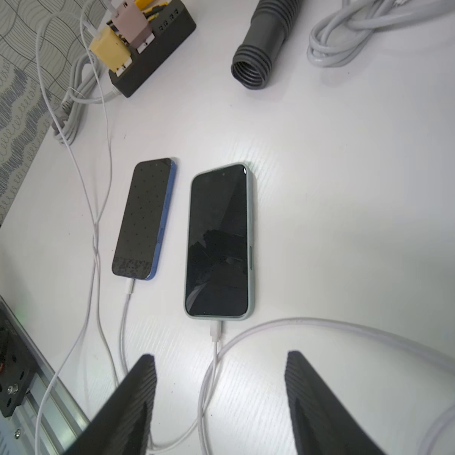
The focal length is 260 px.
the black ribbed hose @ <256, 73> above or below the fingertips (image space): above
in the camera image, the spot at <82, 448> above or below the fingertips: below
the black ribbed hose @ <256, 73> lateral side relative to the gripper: right
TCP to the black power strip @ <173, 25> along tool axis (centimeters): 41.0
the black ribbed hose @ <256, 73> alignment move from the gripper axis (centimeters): right by 4.1 and up by 10.0
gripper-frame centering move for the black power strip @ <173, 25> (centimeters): left by 7.4 and up by 16.5
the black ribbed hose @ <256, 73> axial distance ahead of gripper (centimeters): 27.8
